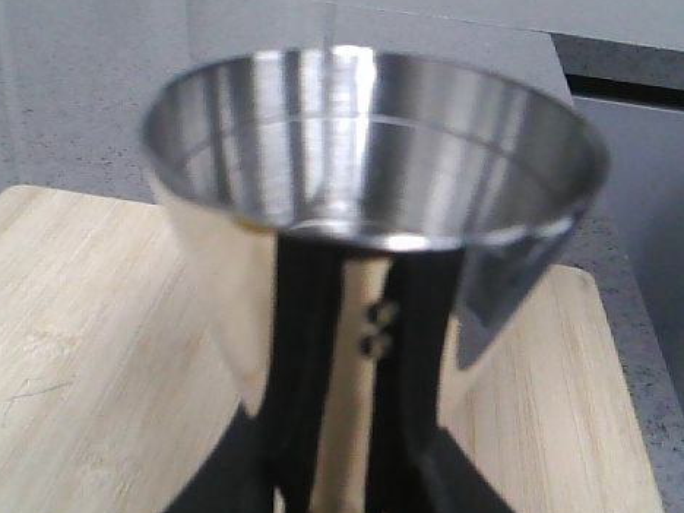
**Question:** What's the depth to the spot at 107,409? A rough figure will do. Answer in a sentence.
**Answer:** The z-distance from the camera to the spot at 107,409 is 24 cm.

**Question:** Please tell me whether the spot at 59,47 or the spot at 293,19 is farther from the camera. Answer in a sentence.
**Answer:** Between the spot at 293,19 and the spot at 59,47, the one that lies farther from the camera is the spot at 293,19.

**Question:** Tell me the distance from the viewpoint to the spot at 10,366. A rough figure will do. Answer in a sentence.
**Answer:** The spot at 10,366 is at a depth of 25 cm.

